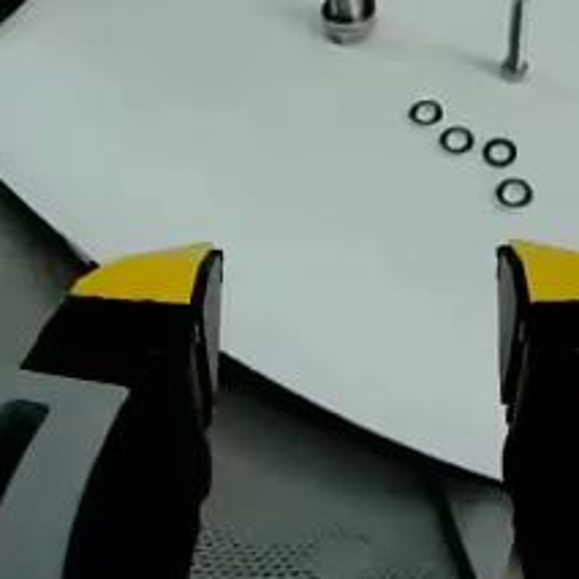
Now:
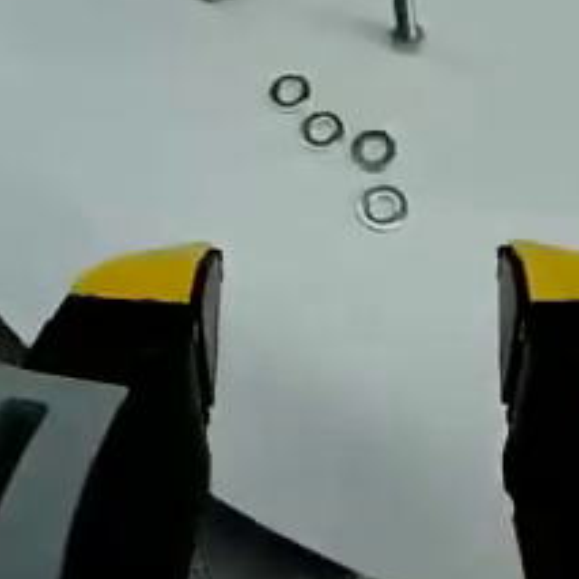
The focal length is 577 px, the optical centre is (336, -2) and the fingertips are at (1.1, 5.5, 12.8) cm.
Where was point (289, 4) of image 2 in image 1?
[411, 46]
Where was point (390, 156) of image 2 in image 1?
[512, 157]
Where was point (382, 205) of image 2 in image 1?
[513, 194]
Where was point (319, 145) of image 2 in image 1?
[455, 152]
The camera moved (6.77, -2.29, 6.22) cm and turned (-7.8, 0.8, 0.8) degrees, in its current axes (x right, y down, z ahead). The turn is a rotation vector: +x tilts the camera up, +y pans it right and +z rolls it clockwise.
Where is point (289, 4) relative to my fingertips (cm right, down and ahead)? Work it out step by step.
Same point in image 1: (411, 46)
Lens distortion: small
Corrected for the turn = (411, 46) rotated by (7.8, -0.8, -0.8) degrees = (403, -34)
Parallax in x = 403 − 289 = 114 px
Pixels from centre = 403 − 336 = 67 px
Depth = (focal length × move right − pixels from centre × move ahead) ÷ parallax = (577 × 6.77 − 67 × 6.22) ÷ 114 = (3906.29 − 416.74) ÷ 114 = 3489.55 ÷ 114 = 30.6 cm
Right of the camera = (x − centre x) × depth ÷ focal length = (289 − 336) × 30.6 ÷ 577 = -2.5 cm
Down from the camera = (y − centre y) × depth ÷ focal length = (4 − (-2)) × 30.6 ÷ 577 = 0.3 cm
Offset = (right, down, depth) − fingertips = (-2.5, 0.3, 30.6) − (1.1, 5.5, 12.8) = (-3.6, -5.2, 17.8) cm
Between the fingers? no
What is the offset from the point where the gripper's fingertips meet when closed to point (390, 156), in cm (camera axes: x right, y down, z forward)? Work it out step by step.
Same point in image 1: (512, 157)
Lens distortion: too large to triangulate
Depth by eye ≈ 23.4 cm
Right of the camera ≈ 2.3 cm
Down from the camera ≈ 6.6 cm
Offset = (right, down, depth) − fingertips = (2.3, 6.6, 23.4) − (1.1, 5.5, 12.8) = (1.2, 1.1, 10.6) cm
Between the fingers? no
